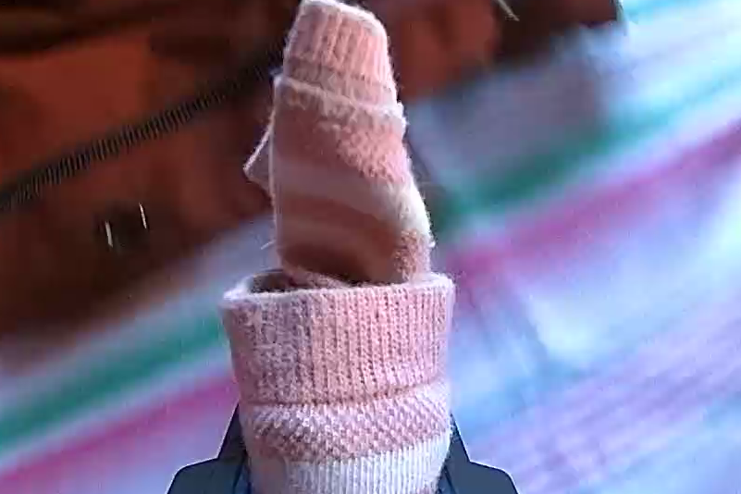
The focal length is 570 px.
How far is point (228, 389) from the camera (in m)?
0.14
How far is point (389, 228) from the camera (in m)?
0.09
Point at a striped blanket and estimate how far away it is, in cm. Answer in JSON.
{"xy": [667, 270], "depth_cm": 12.7}
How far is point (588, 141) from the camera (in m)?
0.15
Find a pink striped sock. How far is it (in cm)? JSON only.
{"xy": [343, 344], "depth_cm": 8.3}
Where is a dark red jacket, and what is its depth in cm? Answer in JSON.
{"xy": [66, 39], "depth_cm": 14.4}
